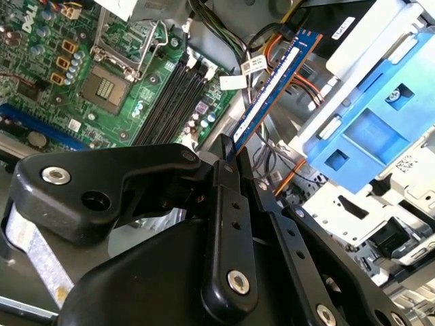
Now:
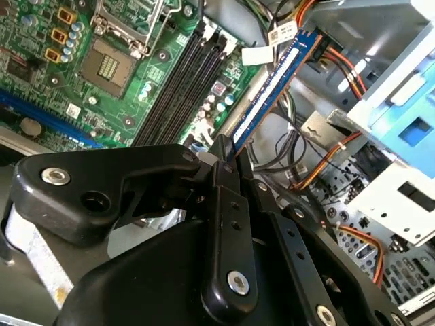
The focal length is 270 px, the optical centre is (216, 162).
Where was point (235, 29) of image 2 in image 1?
[216, 56]
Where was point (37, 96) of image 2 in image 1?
[42, 113]
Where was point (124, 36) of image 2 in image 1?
[119, 63]
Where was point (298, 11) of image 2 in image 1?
[266, 46]
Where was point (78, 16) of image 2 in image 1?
[79, 46]
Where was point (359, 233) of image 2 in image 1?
hidden
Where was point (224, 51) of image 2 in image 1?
[205, 77]
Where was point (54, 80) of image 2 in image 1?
[57, 99]
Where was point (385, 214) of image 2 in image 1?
[326, 221]
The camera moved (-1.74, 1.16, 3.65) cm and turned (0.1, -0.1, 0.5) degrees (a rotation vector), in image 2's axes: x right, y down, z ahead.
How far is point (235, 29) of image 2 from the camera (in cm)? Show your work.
In image 1: (216, 56)
Lens distortion: small
Corrected for the turn = (216, 56) rotated by (-0.1, 0.1, -0.5) degrees = (216, 57)
Shift in y = 57 - 29 = 28 px
Pixels from centre = 57 - 162 = -105 px
Depth = (focal length × move down - pixels from centre × move ahead) / shift = (270 × 1.16 - (-105) × 3.65) / 28 = (313.2 - (-383.25)) / 28 = 696.45 / 28 = 24.9 cm
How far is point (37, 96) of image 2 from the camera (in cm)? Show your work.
In image 1: (42, 113)
Lens distortion: small
Corrected for the turn = (42, 113) rotated by (-0.1, 0.1, -0.5) degrees = (42, 115)
Shift in y = 115 - 96 = 19 px
Pixels from centre = 115 - 162 = -47 px
Depth = (focal length × move down - pixels from centre × move ahead) / shift = (270 × 1.16 - (-47) × 3.65) / 19 = (313.2 - (-171.55)) / 19 = 484.75 / 19 = 25.5 cm
